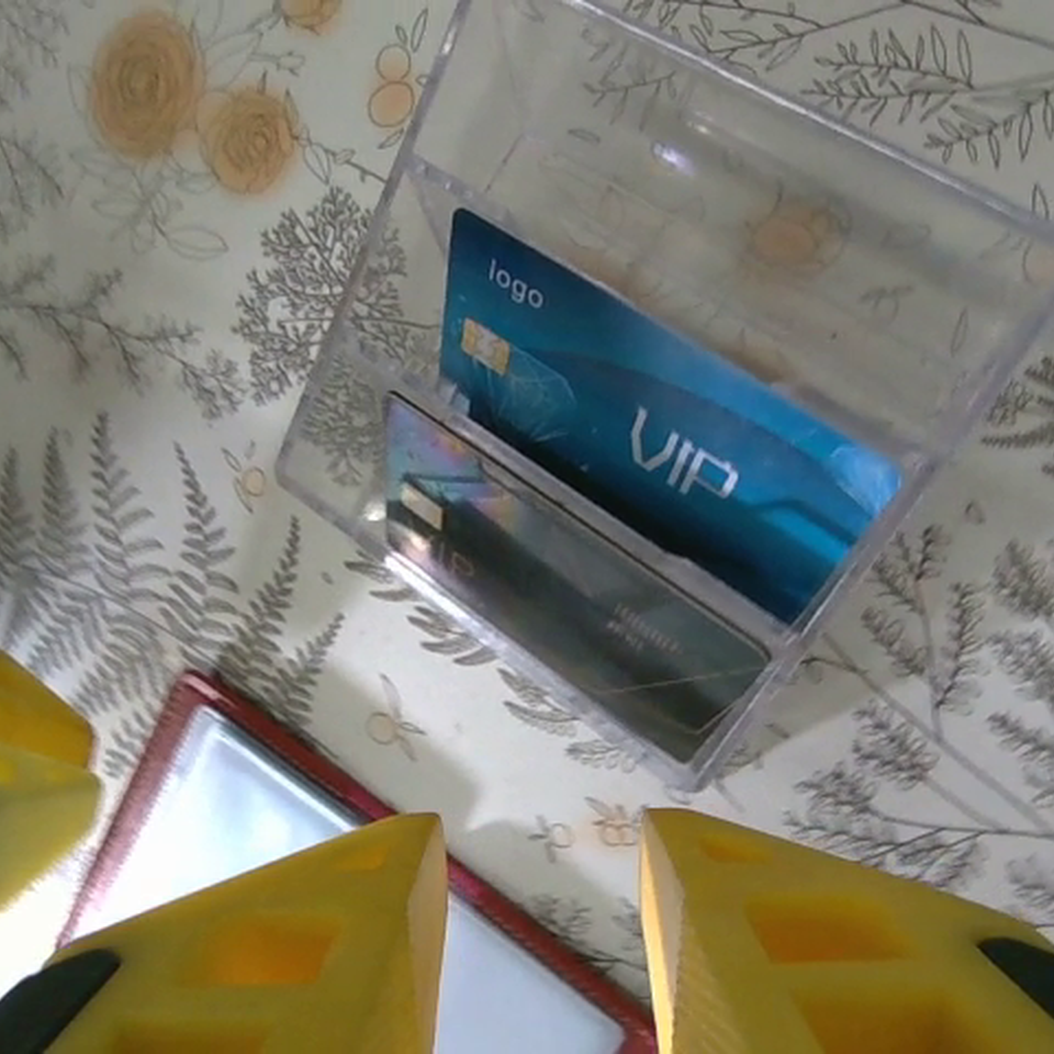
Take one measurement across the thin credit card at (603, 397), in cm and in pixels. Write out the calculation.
Physical size ≈ 8.4 cm
Opposite edges: (447, 301), (849, 548)
Apparent size = √((849 - 447)² + (548 - 301)²) = 472 px
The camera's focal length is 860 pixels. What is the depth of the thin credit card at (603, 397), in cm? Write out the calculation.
Distance = focal length × physical size / apparent size = 860 × 8.4 / 472 = 15.3 cm
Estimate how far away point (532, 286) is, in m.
0.146
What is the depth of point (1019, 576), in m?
0.168
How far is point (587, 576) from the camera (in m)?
0.158
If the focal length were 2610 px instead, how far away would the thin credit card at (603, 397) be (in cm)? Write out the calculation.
Distance = focal length × physical size / apparent size = 2610 × 8.4 / 472 = 46.4 cm
